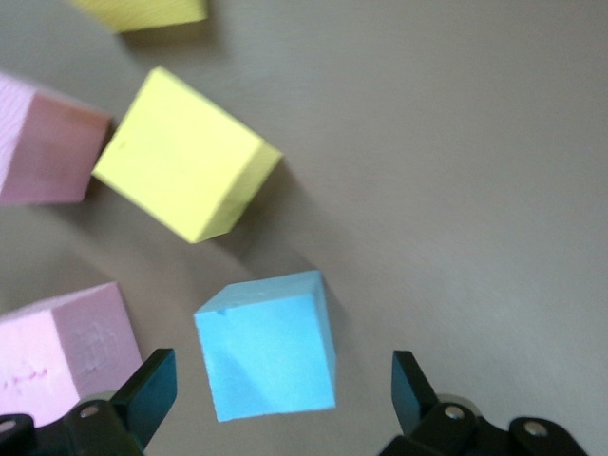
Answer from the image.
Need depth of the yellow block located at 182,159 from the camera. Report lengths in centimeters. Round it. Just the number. 17
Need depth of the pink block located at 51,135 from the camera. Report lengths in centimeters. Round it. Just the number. 20
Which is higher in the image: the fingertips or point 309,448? The fingertips
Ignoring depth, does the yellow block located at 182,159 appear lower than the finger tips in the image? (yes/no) No
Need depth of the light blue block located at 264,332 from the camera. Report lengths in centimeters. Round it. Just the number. 18
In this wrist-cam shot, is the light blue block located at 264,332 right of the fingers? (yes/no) No
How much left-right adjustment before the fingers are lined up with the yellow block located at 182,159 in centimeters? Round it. 5 to the left
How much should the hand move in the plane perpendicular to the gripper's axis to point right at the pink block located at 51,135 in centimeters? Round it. 13 to the left, 11 up
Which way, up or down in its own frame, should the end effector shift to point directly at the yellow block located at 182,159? up
